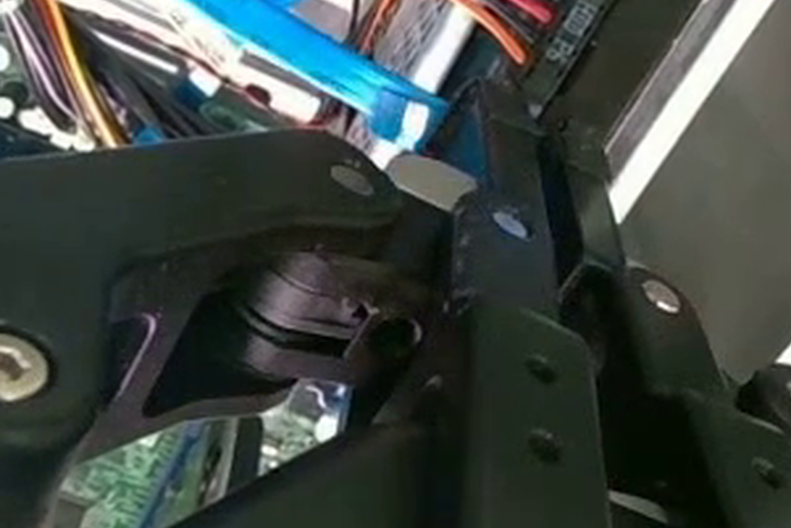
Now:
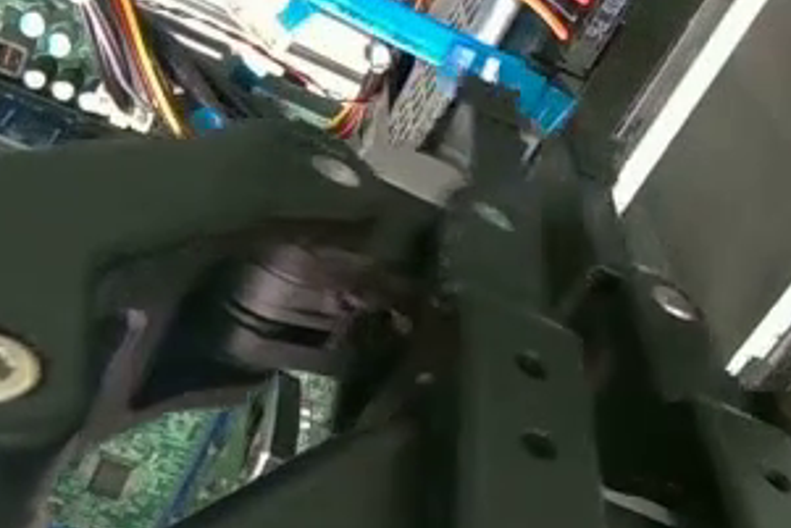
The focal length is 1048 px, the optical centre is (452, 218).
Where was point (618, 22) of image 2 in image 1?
[586, 43]
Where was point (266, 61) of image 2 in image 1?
[213, 78]
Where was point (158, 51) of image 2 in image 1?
[94, 66]
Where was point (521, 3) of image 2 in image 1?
[474, 23]
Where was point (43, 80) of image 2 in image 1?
out of view
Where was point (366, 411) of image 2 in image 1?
on the gripper
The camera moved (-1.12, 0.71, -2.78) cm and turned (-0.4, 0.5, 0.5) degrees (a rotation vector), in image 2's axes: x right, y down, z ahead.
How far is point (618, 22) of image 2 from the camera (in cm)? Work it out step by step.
Match in image 1: (586, 43)
Lens distortion: small
Without the rotation = (586, 43) rotated by (0.4, -0.5, -0.5) degrees = (575, 35)
Disparity in x = 575 - 618 = -43 px
Pixels from centre = 575 - 452 = 123 px
Depth = (focal length * move right - pixels from centre * move ahead) / disparity = (1048 * (-1.12) - 123 * (-2.78)) / (-43) = (-1173.76 - (-341.94)) / (-43) = -831.82 / (-43) = 19.3 cm
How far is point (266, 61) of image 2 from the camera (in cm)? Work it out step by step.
Match in image 1: (213, 78)
Lens distortion: small
Without the rotation = (213, 78) rotated by (0.4, -0.5, -0.5) degrees = (202, 72)
Disparity in x = 202 - 266 = -64 px
Pixels from centre = 202 - 452 = -250 px
Depth = (focal length * move right - pixels from centre * move ahead) / disparity = (1048 * (-1.12) - (-250) * (-2.78)) / (-64) = (-1173.76 - 695) / (-64) = -1868.76 / (-64) = 29.2 cm
